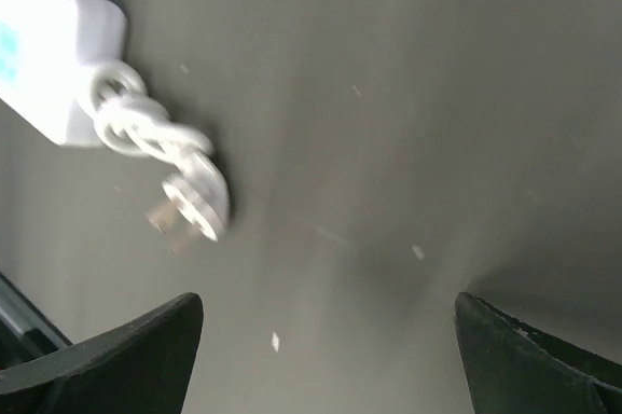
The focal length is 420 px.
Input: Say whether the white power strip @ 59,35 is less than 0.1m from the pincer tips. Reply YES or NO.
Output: NO
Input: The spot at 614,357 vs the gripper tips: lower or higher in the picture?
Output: lower
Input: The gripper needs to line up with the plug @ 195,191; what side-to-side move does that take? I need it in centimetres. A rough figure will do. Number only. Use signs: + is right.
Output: -6
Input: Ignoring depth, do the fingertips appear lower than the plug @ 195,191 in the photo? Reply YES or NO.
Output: YES
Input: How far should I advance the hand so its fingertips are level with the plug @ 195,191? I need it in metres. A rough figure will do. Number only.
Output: 0.06
